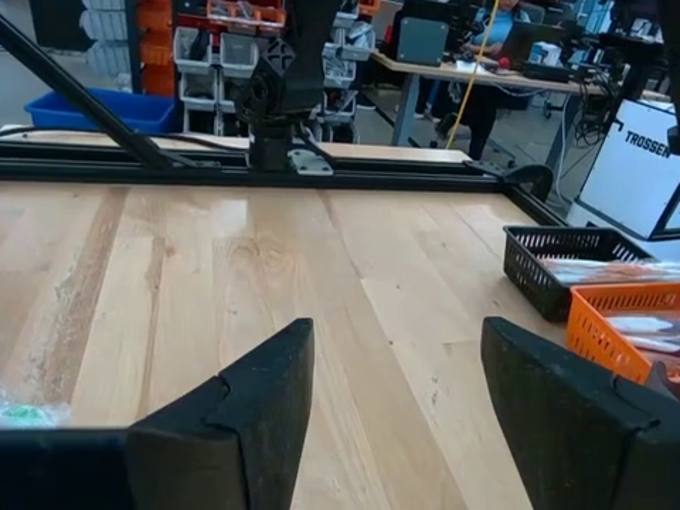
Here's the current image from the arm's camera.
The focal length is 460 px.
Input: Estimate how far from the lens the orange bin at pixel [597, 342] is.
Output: 380 mm
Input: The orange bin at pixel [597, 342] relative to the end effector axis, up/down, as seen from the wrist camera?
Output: down 145 mm
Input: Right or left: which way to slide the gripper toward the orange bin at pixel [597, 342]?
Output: right
